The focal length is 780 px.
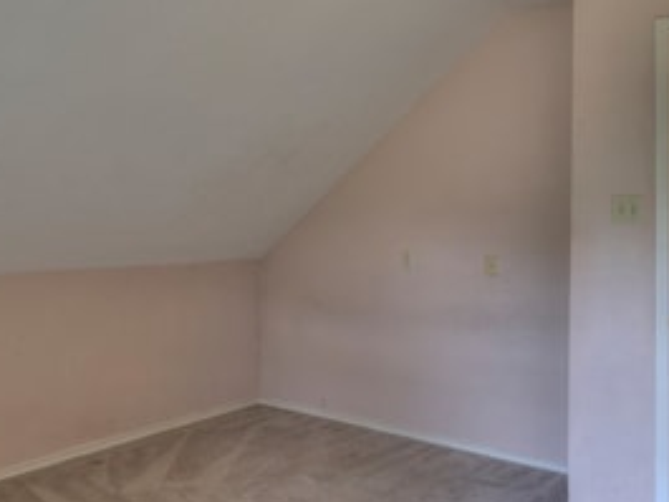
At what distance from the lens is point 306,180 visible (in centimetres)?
453

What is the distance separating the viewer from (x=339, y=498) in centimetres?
361

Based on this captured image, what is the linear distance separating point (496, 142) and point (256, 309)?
196 cm

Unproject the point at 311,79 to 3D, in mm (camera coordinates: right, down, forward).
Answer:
(-113, -812, 3611)

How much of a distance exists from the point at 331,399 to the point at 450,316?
100 centimetres

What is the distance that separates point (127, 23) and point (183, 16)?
22 centimetres

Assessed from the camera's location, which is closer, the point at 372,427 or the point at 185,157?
the point at 185,157

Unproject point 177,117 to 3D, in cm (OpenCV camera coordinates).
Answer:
(-68, -58, 329)

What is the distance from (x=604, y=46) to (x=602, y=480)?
1.70 metres

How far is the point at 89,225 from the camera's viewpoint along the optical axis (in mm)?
3697

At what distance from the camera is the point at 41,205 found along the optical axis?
3338 millimetres

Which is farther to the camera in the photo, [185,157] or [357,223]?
[357,223]

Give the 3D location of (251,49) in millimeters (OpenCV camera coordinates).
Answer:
(-349, -837, 3143)

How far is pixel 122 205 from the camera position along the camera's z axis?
3.68m

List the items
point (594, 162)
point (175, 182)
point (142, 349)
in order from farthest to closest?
point (142, 349)
point (175, 182)
point (594, 162)

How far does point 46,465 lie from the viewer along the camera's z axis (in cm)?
393

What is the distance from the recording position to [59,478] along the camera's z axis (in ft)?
12.3

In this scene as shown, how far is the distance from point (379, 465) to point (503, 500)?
2.22 ft

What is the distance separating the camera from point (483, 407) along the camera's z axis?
4.34 metres

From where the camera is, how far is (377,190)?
4.63m

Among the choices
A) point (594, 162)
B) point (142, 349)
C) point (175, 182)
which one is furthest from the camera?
point (142, 349)

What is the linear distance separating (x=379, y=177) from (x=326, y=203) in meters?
0.41

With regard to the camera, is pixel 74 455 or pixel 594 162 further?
pixel 74 455
